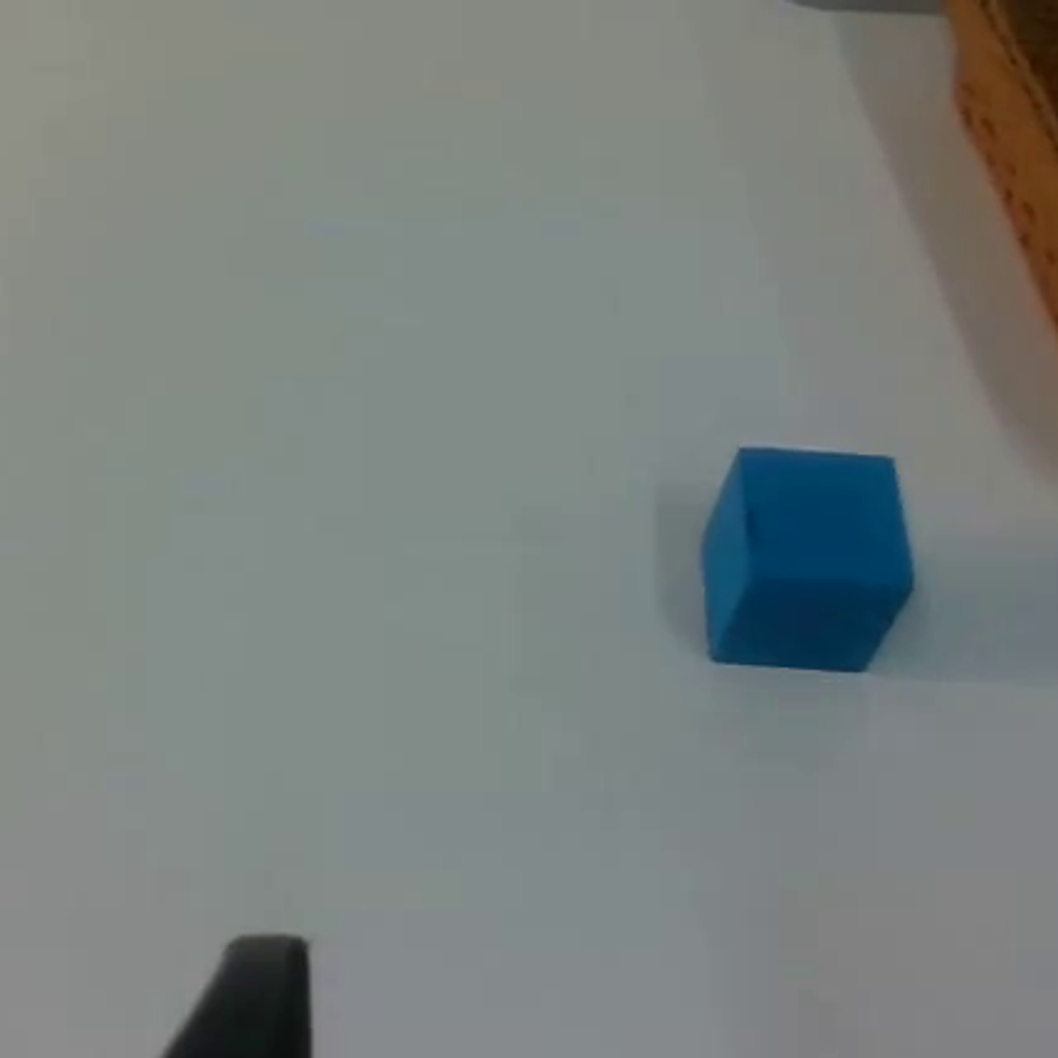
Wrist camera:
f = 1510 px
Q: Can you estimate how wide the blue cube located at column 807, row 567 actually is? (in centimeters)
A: 6.9
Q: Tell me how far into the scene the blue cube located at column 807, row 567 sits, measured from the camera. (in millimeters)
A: 449
